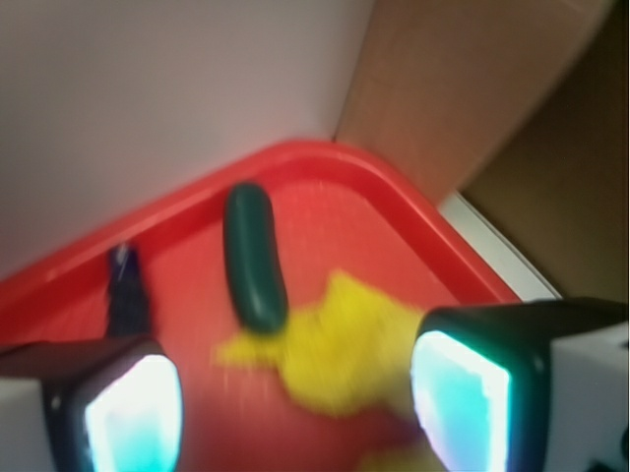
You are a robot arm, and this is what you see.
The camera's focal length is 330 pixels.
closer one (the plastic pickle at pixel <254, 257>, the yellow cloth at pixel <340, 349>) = yellow cloth
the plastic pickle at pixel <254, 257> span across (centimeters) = 2.3
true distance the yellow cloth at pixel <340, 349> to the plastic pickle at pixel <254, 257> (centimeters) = 5.1
